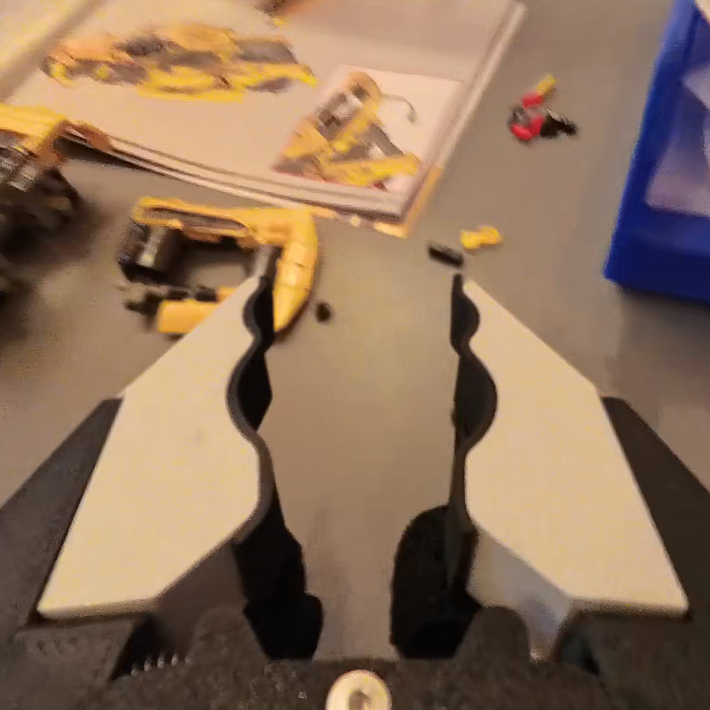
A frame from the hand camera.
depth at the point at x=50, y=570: 6.7 centimetres
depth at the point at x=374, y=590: 17.6 centimetres
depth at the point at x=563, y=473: 7.8 centimetres
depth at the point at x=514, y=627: 5.9 centimetres
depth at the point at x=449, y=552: 16.7 centimetres
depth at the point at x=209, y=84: 31.3 centimetres
